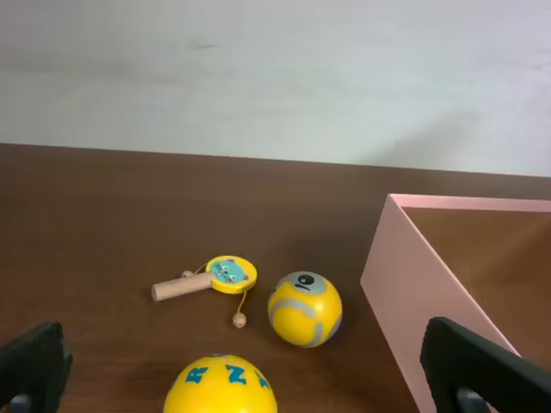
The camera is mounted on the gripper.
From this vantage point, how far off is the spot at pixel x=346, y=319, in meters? 0.337 m.
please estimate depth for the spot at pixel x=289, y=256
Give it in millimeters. Roughly 405 mm from the viewpoint.
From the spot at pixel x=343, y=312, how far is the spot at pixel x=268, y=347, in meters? Roughly 0.083 m in a straight line.
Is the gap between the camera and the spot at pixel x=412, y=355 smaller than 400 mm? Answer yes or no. yes
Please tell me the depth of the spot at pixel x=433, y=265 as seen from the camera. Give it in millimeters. 262 mm or so.
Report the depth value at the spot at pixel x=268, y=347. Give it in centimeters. Estimated at 29.9 cm.
